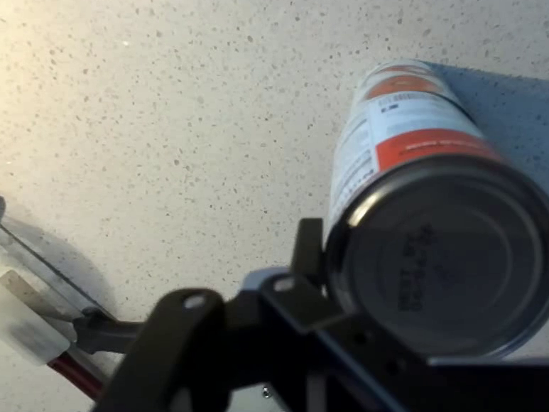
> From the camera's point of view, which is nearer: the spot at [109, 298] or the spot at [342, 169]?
spot at [342, 169]
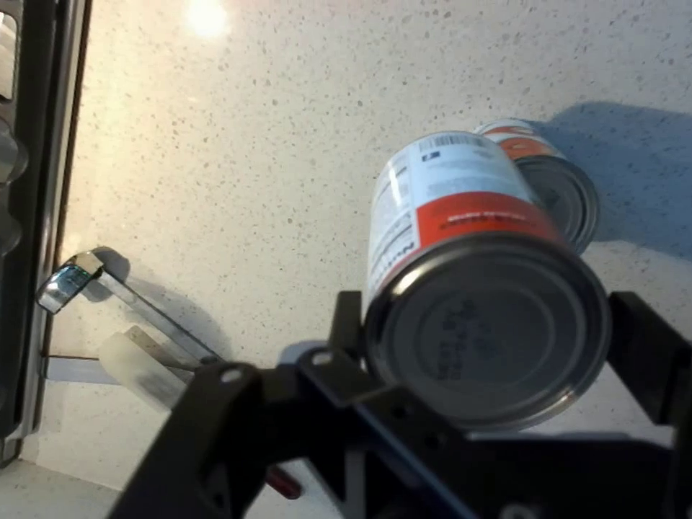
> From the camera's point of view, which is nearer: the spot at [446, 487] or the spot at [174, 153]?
spot at [446, 487]
